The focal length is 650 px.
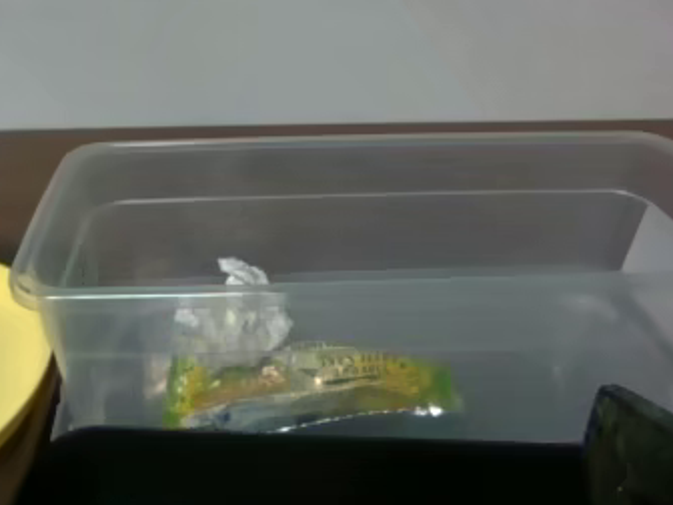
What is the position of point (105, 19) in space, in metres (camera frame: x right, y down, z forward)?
(-0.204, -0.206, 0.540)

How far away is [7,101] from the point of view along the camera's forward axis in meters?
0.569

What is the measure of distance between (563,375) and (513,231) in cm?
11.1

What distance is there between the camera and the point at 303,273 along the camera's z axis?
1.253ft

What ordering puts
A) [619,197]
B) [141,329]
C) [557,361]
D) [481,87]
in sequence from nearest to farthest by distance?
[141,329], [557,361], [619,197], [481,87]

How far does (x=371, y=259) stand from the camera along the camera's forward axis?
0.386 meters

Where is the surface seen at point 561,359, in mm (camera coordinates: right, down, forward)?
(93, 45, 291)

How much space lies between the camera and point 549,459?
0.262 metres

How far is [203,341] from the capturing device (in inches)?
10.38

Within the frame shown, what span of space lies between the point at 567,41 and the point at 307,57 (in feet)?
0.779

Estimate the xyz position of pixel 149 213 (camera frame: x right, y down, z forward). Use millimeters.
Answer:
(-101, -21, 338)

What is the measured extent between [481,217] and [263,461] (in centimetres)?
19.3

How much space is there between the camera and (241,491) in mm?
265

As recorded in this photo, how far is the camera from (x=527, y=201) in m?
0.377

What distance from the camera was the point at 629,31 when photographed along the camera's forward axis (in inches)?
24.09

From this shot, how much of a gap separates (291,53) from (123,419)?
39.1 cm

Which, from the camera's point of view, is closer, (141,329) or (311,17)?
(141,329)

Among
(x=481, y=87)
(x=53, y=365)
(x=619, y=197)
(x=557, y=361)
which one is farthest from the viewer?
(x=481, y=87)

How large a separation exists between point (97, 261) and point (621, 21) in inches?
20.38

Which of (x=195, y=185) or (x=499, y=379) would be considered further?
(x=195, y=185)

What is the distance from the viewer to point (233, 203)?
0.347 m

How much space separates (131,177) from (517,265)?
230 millimetres

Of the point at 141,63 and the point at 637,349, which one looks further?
the point at 141,63
